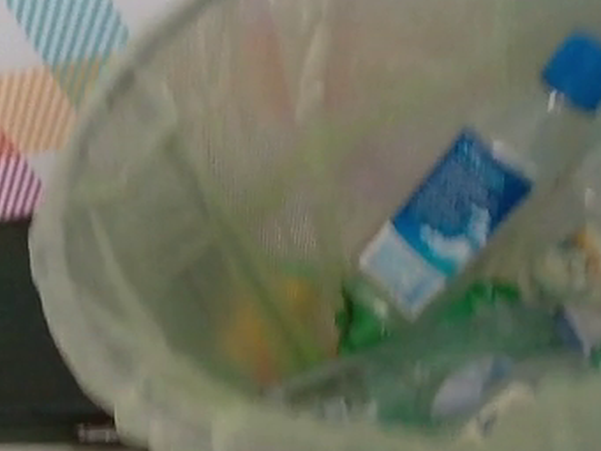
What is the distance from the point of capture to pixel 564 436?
0.132 metres

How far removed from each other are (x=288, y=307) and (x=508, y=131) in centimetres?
14.3

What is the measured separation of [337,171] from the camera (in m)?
0.358

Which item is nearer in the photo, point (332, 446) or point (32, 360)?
point (332, 446)

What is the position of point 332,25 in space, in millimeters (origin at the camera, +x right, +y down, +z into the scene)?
(14, -90, 327)

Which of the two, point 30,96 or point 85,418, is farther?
point 30,96

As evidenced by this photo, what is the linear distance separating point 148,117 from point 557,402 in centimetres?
19.5

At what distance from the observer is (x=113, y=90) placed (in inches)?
10.74

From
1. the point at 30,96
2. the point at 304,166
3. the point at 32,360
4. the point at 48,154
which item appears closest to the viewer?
the point at 304,166

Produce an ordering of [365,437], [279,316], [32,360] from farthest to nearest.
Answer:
[32,360], [279,316], [365,437]

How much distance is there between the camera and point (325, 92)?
0.338m

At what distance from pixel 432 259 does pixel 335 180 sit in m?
0.063

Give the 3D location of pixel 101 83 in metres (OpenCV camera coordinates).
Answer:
(-0.080, -0.057, 0.279)

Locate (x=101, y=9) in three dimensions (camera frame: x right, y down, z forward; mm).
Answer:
(-147, -158, 515)

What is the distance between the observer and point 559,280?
0.334 m

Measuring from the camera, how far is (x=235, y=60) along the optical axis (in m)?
0.312

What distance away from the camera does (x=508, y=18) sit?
32.2 centimetres

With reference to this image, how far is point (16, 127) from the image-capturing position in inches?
24.67

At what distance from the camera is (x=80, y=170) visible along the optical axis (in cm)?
25.9

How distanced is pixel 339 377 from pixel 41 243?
21.8 cm

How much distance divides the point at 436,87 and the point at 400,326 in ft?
0.413

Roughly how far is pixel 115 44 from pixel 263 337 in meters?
0.287

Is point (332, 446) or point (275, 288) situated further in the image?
point (275, 288)
